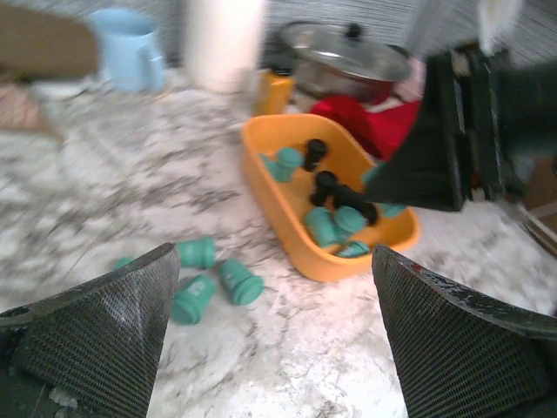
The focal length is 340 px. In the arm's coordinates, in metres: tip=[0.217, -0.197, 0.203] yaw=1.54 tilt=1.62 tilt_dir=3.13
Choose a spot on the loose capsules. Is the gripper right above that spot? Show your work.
Loose capsules: pixel (210, 279)
Where the gripper would land: (211, 384)
Gap right in the image ≈ -0.016 m
Gap up in the image ≈ 0.089 m
Image right, in the arm's axes = (cos(yaw), sin(yaw)) = (cos(1.54), sin(1.54)) = (0.031, 1.000)
Image up, in the arm's axes = (-sin(yaw), cos(yaw)) = (-1.000, 0.031)
Move = gap right × image right + gap up × image up = -0.016 × (0.031, 1.000) + 0.089 × (-1.000, 0.031) = (-0.089, -0.013) m
Goal = tip + move = (0.217, -0.197) + (-0.089, -0.013) = (0.128, -0.210) m
Distance to move = √((-0.089)² + (-0.013)²) = 0.090 m
Lined up (within 0.02 m)? 0.090 ≥ 0.02, so no
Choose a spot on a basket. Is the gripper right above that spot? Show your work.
Basket: pixel (262, 170)
Where the gripper would land: (211, 384)
Gap right in the image ≈ 0.022 m
Gap up in the image ≈ 0.211 m
Image right, in the arm's axes = (cos(yaw), sin(yaw)) = (cos(1.54), sin(1.54)) = (0.031, 1.000)
Image up, in the arm's axes = (-sin(yaw), cos(yaw)) = (-1.000, 0.031)
Move = gap right × image right + gap up × image up = 0.022 × (0.031, 1.000) + 0.211 × (-1.000, 0.031) = (-0.210, 0.029) m
Goal = tip + move = (0.217, -0.197) + (-0.210, 0.029) = (0.007, -0.168) m
Distance to move = √((-0.210)² + 0.029²) = 0.212 m
Lined up (within 0.02 m)? 0.212 ≥ 0.02, so no
